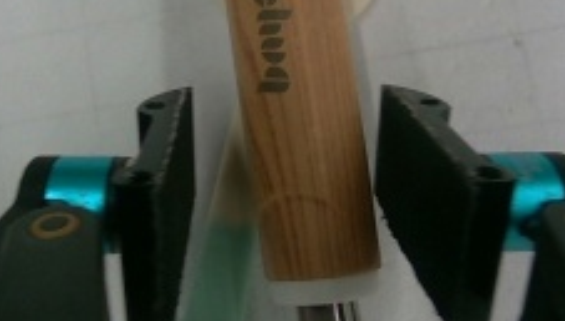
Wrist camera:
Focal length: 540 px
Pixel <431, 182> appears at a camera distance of 3.1 inches.
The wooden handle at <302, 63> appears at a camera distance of 3.6 inches.
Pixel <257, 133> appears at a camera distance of 3.7 inches.
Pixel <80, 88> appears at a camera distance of 4.7 inches.
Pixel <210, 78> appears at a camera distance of 4.7 inches.
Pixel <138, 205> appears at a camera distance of 2.7 inches.
